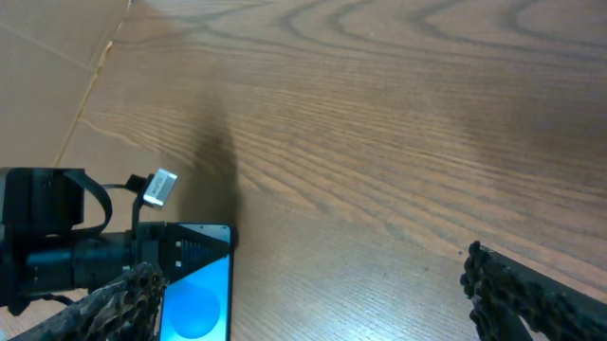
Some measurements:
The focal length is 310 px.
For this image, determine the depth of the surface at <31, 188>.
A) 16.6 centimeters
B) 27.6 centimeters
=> B
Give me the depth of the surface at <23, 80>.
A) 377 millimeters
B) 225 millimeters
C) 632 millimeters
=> C
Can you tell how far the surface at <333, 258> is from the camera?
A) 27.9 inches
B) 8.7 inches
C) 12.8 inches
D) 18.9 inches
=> C
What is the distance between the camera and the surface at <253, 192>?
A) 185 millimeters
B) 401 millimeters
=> B
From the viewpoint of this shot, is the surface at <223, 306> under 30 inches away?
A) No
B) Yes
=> B
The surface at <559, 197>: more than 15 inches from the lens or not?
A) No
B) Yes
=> A
